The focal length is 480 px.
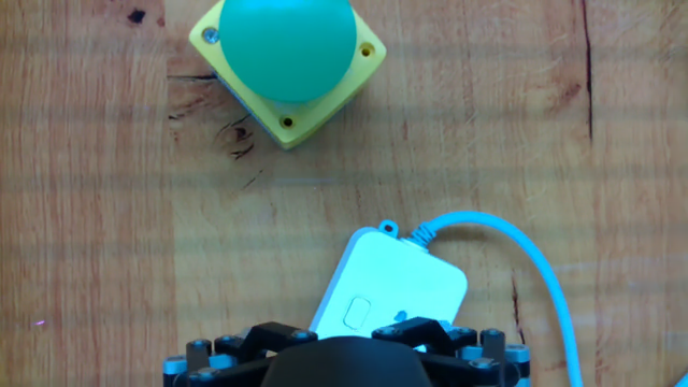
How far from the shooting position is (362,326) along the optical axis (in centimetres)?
28.2

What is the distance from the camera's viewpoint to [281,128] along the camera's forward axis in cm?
23.7

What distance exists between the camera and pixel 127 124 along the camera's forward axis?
28.9 centimetres

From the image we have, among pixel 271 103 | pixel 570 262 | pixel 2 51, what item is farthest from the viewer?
pixel 570 262

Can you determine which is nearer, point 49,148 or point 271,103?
point 271,103

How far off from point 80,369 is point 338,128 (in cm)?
21.2

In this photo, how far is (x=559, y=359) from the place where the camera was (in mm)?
331

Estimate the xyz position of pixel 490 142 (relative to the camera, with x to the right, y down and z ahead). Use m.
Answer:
(0.094, -0.038, 0.321)

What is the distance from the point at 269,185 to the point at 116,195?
0.294 ft

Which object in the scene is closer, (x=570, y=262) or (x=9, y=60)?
(x=9, y=60)

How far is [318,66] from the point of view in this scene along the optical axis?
217 mm

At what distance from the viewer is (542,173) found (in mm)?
326

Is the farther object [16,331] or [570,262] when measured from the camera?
[570,262]

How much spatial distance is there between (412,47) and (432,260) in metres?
0.136

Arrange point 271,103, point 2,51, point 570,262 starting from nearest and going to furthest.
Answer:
point 271,103 < point 2,51 < point 570,262

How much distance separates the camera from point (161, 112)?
0.292 metres

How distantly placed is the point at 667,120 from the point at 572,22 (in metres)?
0.097

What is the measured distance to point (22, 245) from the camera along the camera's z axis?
28.3 cm

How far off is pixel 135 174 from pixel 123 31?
85 mm

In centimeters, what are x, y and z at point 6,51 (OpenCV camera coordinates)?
(-19.7, -8.6, 27.9)

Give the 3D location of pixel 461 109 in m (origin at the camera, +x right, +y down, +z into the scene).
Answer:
(0.074, -0.060, 0.317)

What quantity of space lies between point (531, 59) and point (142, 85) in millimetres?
247

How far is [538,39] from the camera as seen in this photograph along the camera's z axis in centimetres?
32.3
